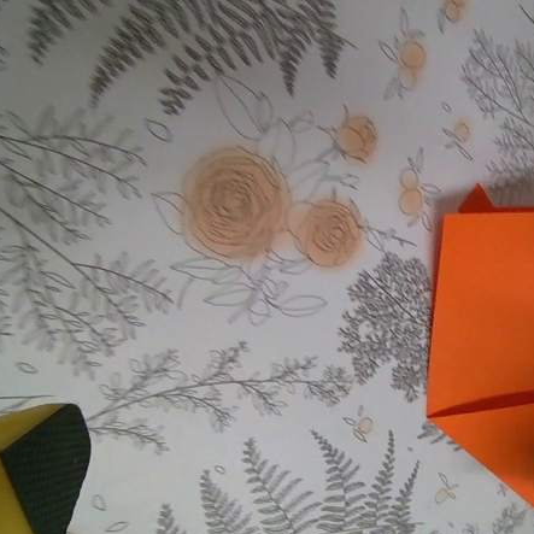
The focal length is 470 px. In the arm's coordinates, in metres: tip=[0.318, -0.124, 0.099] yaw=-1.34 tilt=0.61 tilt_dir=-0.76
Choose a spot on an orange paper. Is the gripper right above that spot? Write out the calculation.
Orange paper: at (520, 268)
Spot straight below the gripper: (193, 323)
Gap right in the picture: about 0.155 m
Gap up in the picture: about 0.007 m
Picture right, in the arm's axes = (cos(yaw), sin(yaw)) = (cos(-1.34), sin(-1.34)) = (0.229, -0.973)
Picture up, in the arm's axes = (-sin(yaw), cos(yaw)) = (0.973, 0.229)
Move = gap right * picture right + gap up * picture up = 0.155 * (0.229, -0.973) + 0.007 * (0.973, 0.229) = (0.042, -0.149) m
Target = tip + move = (0.318, -0.124) + (0.042, -0.149) = (0.360, -0.273) m
Length of the move = sqrt(0.042^2 + (-0.149)^2) = 0.155 m
Lined up (within 0.02 m)? 0.155 >= 0.02, so no
